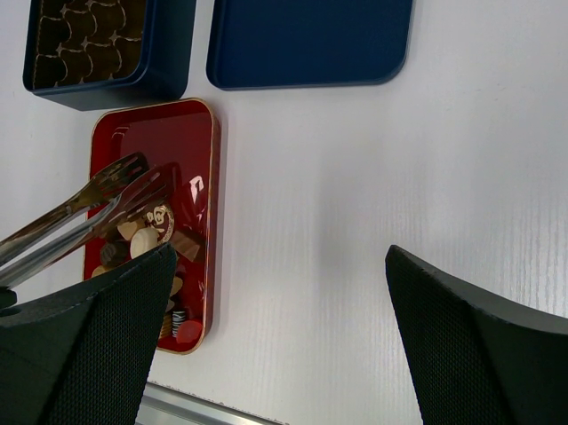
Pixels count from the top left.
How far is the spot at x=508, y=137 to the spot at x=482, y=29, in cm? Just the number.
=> 8.1
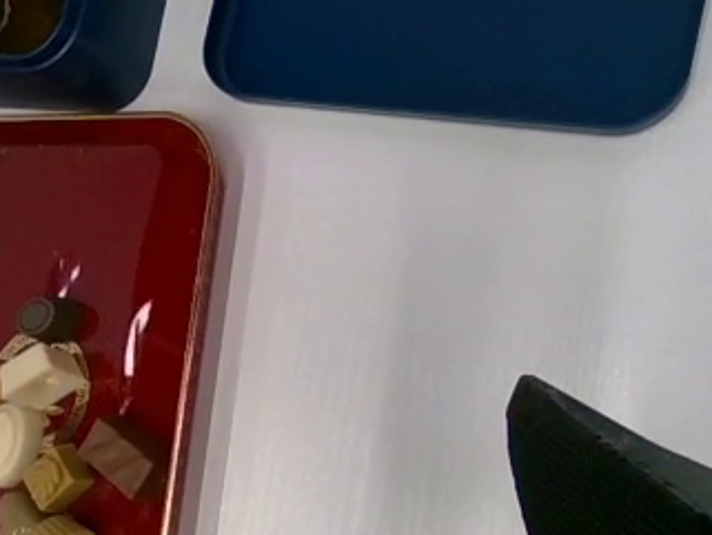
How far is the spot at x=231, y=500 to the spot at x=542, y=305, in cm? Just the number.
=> 13.6
